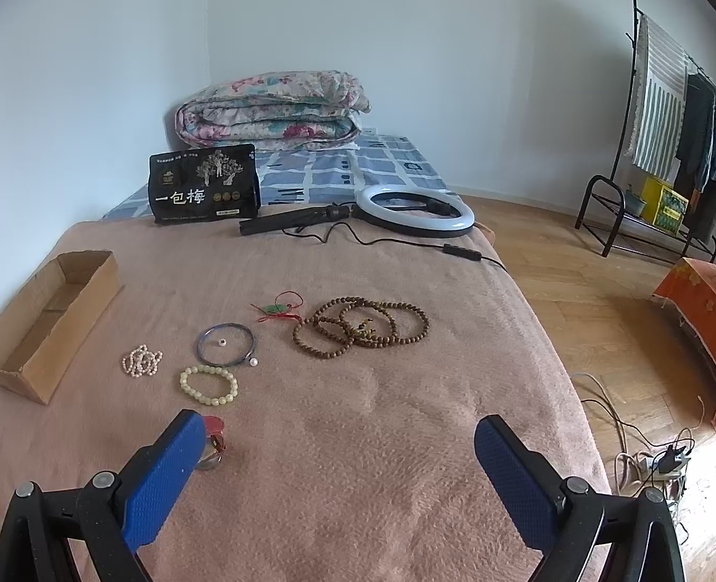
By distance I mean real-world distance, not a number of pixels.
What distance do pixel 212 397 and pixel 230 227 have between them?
393 millimetres

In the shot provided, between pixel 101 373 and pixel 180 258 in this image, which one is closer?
pixel 101 373

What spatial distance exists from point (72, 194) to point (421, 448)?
952 mm

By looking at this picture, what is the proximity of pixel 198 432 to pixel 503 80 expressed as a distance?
76.21 inches

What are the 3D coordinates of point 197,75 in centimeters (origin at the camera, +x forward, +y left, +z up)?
(117.5, 73.9, 106.5)

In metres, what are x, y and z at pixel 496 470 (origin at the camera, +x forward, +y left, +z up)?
(0.086, -0.046, -0.056)

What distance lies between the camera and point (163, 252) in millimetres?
515

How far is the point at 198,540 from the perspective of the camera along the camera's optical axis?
17.8 cm

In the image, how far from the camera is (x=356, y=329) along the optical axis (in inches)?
14.44

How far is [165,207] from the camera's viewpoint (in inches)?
22.66

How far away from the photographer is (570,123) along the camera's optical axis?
1456mm

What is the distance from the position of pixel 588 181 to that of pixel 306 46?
184.7 cm

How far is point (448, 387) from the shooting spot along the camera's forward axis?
1.065 feet

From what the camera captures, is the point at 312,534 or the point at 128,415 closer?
the point at 312,534

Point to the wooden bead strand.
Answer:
[361,325]

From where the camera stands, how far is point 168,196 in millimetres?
569

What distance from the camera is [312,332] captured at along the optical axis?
0.377 m

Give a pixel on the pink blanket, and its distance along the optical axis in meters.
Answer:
(388, 426), 0.283 meters
